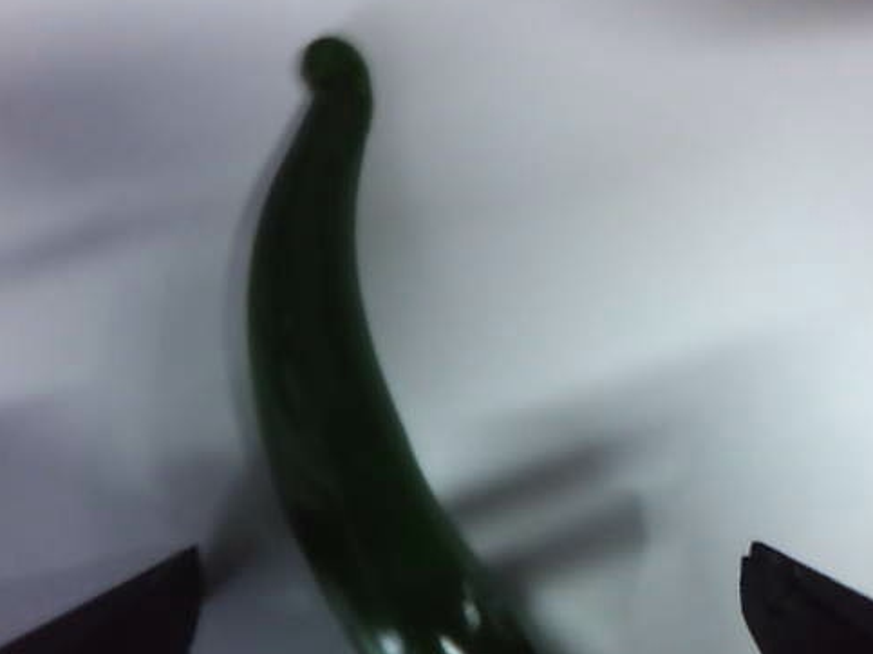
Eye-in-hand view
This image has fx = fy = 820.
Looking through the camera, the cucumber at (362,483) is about 11.9 centimeters away.
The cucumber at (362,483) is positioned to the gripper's left.
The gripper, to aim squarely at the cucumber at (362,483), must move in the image up.
